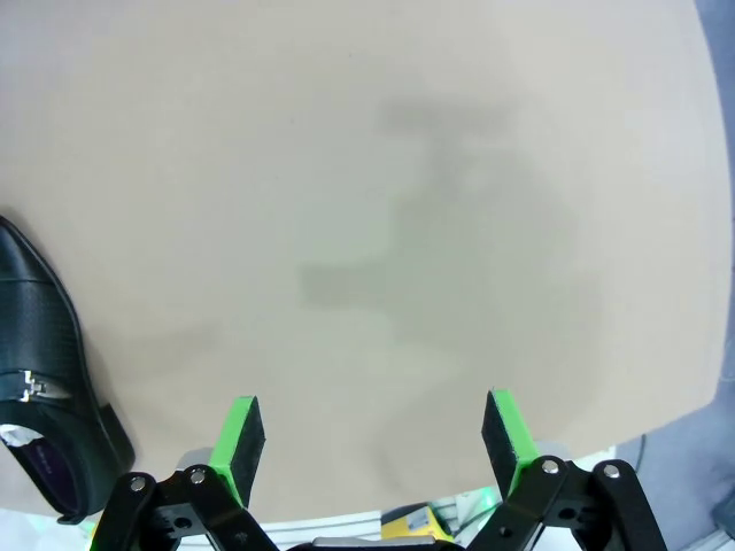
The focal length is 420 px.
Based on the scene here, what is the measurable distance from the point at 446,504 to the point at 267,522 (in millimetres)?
264

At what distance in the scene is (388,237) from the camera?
284 millimetres

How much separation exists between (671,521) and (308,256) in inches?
101.80

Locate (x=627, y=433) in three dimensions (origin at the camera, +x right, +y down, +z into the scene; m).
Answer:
(0.258, 0.148, 0.340)

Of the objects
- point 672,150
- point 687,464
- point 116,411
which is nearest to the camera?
point 672,150

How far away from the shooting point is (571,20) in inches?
9.52

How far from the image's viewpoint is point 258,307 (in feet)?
0.968

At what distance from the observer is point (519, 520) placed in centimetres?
7.6

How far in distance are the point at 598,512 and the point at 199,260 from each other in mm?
281

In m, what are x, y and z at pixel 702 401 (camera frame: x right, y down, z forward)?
(0.365, 0.127, 0.337)

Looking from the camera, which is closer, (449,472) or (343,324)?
(343,324)

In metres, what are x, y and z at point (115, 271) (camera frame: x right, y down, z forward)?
(-0.198, -0.010, 0.285)

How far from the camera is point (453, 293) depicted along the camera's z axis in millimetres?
296

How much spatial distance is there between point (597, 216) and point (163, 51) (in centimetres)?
34.6

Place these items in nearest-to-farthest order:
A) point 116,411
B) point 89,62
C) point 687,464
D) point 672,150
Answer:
point 89,62, point 672,150, point 116,411, point 687,464

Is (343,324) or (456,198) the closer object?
(456,198)

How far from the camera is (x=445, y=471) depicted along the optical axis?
0.340 m

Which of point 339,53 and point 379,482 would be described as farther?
point 379,482

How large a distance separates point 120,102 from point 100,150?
40mm

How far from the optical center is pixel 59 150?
0.257 m

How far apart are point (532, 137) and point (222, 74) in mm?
221

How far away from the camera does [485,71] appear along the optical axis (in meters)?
0.254

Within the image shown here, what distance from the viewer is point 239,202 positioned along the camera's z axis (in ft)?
0.901
